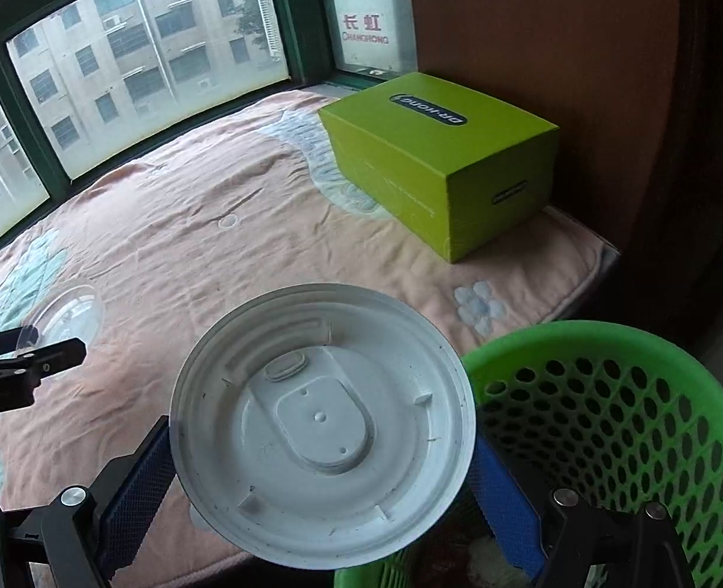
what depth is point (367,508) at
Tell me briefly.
Roughly 3.5 inches from the viewpoint.

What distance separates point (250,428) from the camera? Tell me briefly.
4.0 inches or so.

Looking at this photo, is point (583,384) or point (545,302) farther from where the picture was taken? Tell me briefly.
Point (545,302) is farther.

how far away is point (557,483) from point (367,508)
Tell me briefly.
Close to 12.1 inches.

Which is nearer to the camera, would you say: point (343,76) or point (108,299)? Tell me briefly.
Point (108,299), I think.

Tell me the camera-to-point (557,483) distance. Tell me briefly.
11.4 inches from the camera.

